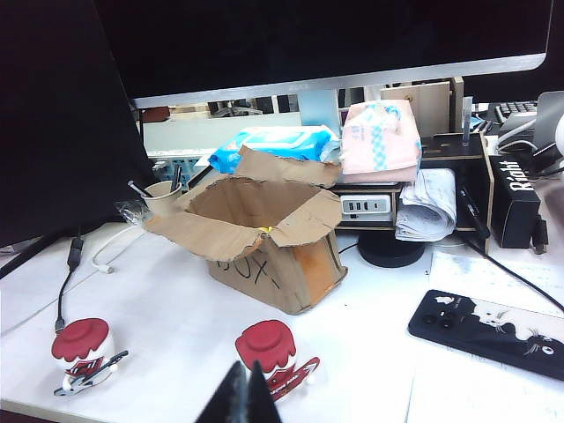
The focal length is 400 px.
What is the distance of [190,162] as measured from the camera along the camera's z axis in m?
0.924

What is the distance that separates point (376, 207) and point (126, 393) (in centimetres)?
41.1

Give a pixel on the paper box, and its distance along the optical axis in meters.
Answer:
[265,256], 0.509 meters

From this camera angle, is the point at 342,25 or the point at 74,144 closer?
the point at 342,25

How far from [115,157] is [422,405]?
2.095ft

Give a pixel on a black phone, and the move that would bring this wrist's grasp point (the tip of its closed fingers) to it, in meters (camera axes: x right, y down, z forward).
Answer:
[493,330], offset (0.236, 0.095, 0.347)

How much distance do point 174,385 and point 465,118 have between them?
582 mm

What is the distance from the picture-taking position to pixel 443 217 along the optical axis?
0.548 m

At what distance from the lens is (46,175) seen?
721mm

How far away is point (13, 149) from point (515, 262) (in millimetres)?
813

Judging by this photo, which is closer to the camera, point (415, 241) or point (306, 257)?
point (306, 257)

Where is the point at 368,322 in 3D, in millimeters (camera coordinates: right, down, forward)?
(102, 141, 502)

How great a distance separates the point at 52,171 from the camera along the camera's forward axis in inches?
28.40

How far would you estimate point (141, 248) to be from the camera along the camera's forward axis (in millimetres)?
761

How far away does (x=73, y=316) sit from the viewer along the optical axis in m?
0.611

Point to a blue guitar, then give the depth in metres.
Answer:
(77, 382), 0.459 metres

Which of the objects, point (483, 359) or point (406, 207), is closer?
point (483, 359)

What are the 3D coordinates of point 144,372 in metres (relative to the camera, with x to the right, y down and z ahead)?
(-0.173, 0.198, 0.491)

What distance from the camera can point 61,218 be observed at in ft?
2.504

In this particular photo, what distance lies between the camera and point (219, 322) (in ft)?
1.790
